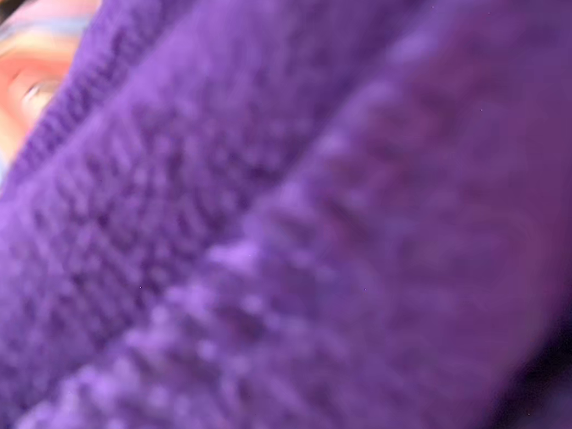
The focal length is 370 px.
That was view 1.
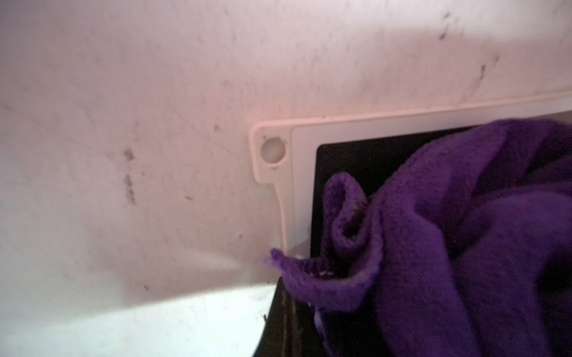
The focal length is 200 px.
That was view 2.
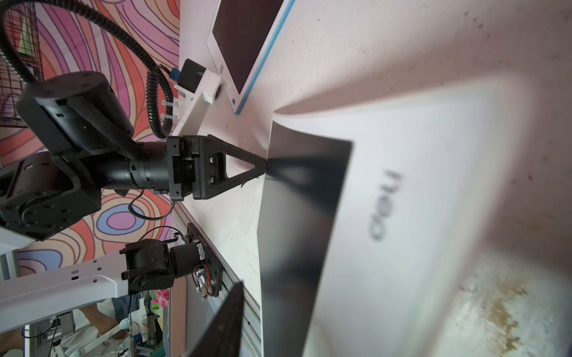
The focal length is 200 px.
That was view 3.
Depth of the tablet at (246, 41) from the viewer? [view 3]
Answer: 0.304 metres.
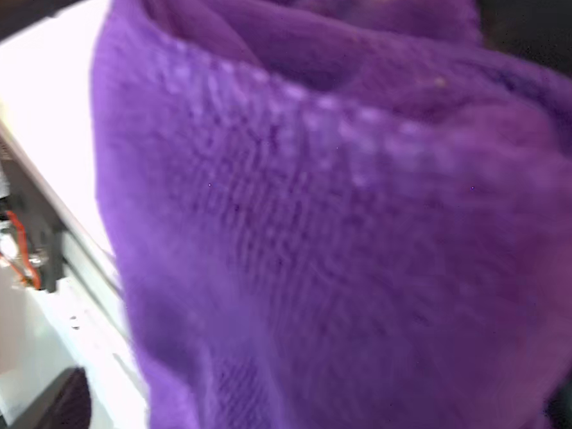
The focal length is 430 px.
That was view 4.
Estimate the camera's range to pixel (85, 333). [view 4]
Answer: 0.316 metres.
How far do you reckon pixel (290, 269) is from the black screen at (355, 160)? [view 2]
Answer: 0.042 metres.
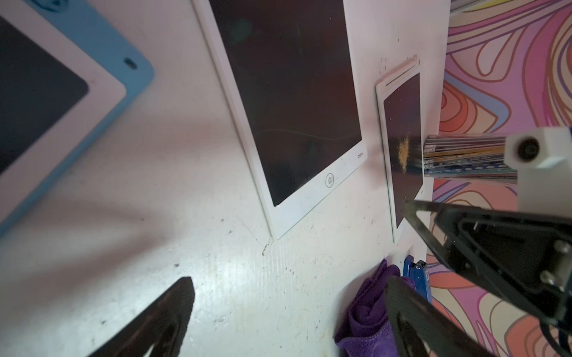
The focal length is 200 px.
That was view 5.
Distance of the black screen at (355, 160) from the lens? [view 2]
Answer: 0.073 metres.
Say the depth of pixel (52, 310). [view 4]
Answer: 0.351 metres.
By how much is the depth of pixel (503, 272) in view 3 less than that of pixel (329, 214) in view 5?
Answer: 0.095 metres.
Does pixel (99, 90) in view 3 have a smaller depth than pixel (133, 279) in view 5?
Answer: No.
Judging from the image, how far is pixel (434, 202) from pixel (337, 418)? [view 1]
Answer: 0.035 metres.
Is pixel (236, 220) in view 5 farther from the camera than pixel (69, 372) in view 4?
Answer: Yes.
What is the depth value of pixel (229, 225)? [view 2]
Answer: 0.075 metres.
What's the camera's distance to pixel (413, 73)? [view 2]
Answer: 0.066 metres.
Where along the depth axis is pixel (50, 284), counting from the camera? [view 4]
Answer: 0.313 metres.
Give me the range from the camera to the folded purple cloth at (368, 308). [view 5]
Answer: 0.255 metres.
